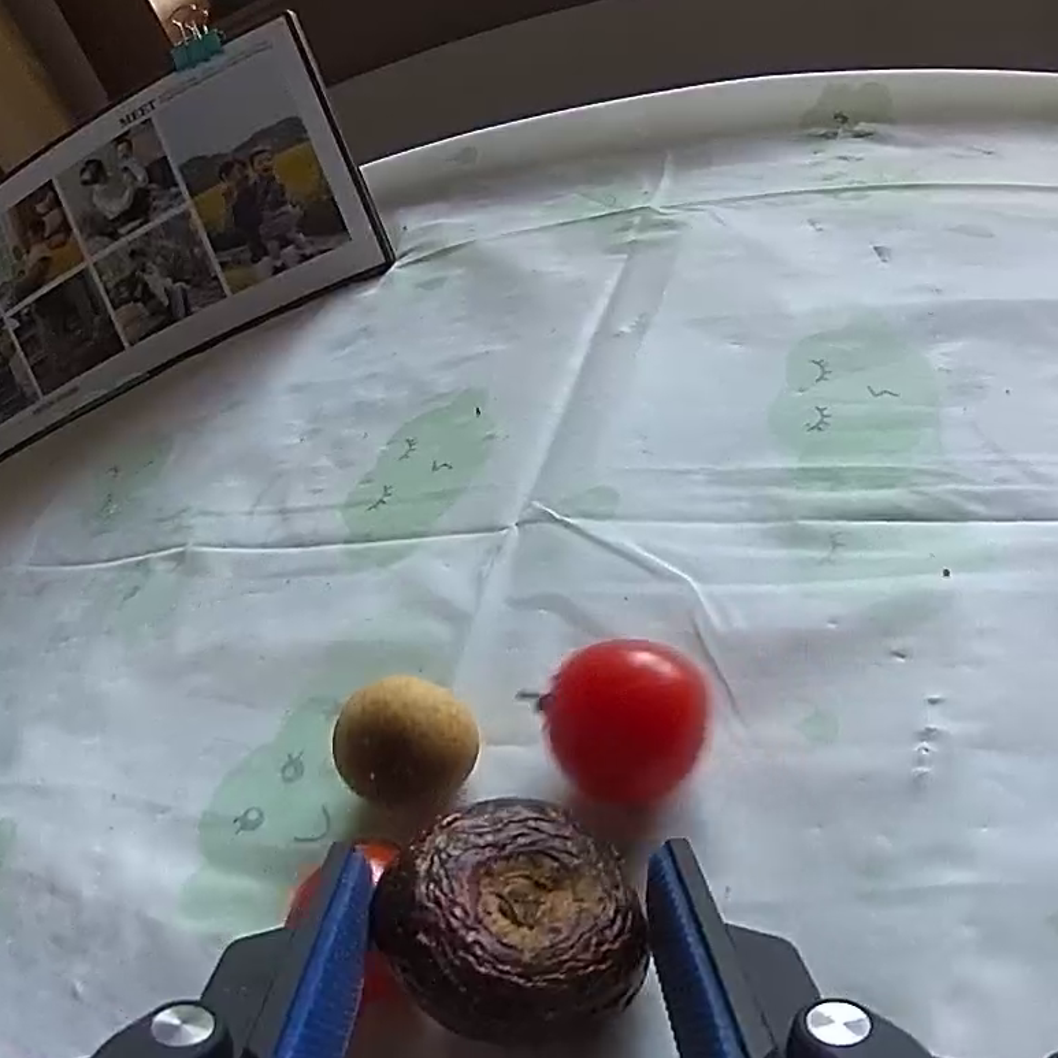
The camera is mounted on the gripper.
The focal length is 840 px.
**Which has the shorter real-world length, the small yellowish-brown fruit @ (407,738) or the photo collage board @ (201,207)?**
The small yellowish-brown fruit.

**To reach the small yellowish-brown fruit @ (407,738), which way would the photo collage board @ (201,207) need to slide across the image, right or left?**
Right.

**Using the wrist camera's axes, express the position of the photo collage board @ (201,207) relative to the red tomato @ (627,706) as left/right, up/down and forward/back distances. Give it in cm.**
17.2 centimetres to the left, then 22.8 centimetres up, then 22.2 centimetres forward.

**Given a 1 centimetre finger opening, is the red tomato @ (627,706) narrow enough? Return a boolean.**
False

**Is the dark fruit @ (505,917) too wide for a parallel gripper with a 8 centimetres stroke? Return a boolean.**
False

